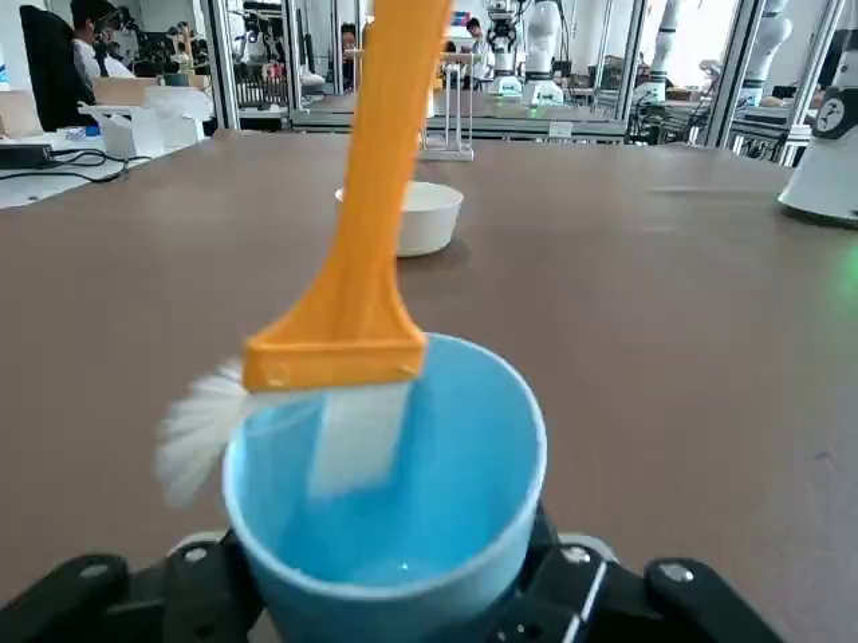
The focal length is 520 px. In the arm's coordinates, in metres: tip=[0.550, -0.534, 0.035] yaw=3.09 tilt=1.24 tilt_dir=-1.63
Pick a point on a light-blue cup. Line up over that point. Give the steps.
Light-blue cup: pixel (404, 561)
Going straight down, the gripper lands at: (403, 497)
Gap right in the picture ~ 0.000 m
Gap up in the picture ~ -0.003 m
Picture right, in the arm's axes = (cos(yaw), sin(yaw)) = (cos(3.09), sin(3.09)) = (-0.999, 0.052)
Picture up, in the arm's axes = (-sin(yaw), cos(yaw)) = (-0.052, -0.999)
Move = gap right * picture right + gap up * picture up = 0.000 * (-0.999, 0.052) + (-0.003) * (-0.052, -0.999) = (0.000, 0.003) m
New position = tip + move = (0.550, -0.534) + (0.000, 0.003) = (0.550, -0.531) m
Distance to move = sqrt(0.000**2 + 0.003**2) = 0.003 m
Lined up already (within 0.02 m)? 0.003 < 0.02, so yes
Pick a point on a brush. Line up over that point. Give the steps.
Brush: pixel (350, 347)
Going straight down, the gripper lands at: (403, 497)
Gap right in the picture ~ -0.010 m
Gap up in the picture ~ -0.022 m, after correcting for the viewing angle (in raw pixels, the point is above the landing spot)
Picture right, in the arm's axes = (cos(yaw), sin(yaw)) = (cos(3.09), sin(3.09)) = (-0.999, 0.052)
Picture up, in the arm's axes = (-sin(yaw), cos(yaw)) = (-0.052, -0.999)
Move = gap right * picture right + gap up * picture up = -0.010 * (-0.999, 0.052) + (-0.022) * (-0.052, -0.999) = (0.011, 0.021) m
New position = tip + move = (0.550, -0.534) + (0.011, 0.021) = (0.561, -0.513) m
Distance to move = sqrt(0.011**2 + 0.021**2) = 0.024 m
Lined up already (within 0.02 m)? 0.024 >= 0.02, so no
